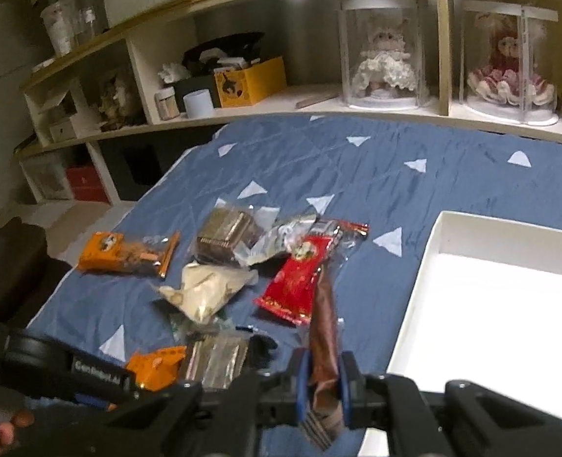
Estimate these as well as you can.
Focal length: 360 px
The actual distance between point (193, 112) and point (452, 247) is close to seventy-one centimetres.
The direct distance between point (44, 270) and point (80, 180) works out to seventy-one centimetres.
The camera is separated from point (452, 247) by thirty-five centimetres.
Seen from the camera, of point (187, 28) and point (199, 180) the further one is point (187, 28).
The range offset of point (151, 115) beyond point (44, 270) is twenty-two centimetres.
